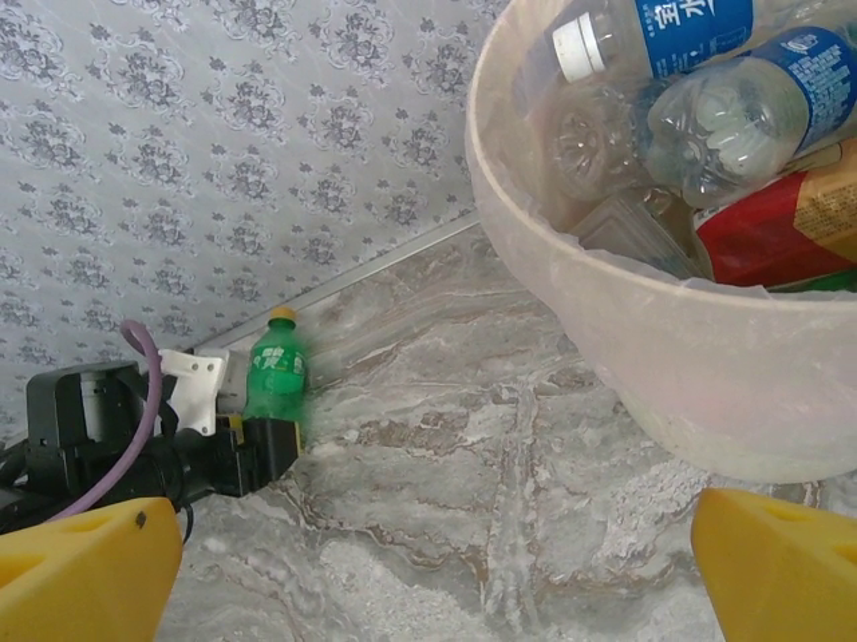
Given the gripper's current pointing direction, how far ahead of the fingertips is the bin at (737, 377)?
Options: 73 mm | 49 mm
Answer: 73 mm
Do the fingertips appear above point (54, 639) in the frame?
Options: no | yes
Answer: yes
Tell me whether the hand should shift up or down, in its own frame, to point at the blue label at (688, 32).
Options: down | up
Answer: up
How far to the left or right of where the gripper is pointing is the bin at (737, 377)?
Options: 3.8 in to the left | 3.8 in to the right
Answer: 3.8 in to the right
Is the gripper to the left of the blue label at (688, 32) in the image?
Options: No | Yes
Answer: Yes
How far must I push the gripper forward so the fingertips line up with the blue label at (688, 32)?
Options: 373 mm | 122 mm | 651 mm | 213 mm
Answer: 213 mm
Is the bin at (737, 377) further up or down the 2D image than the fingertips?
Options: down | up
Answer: up
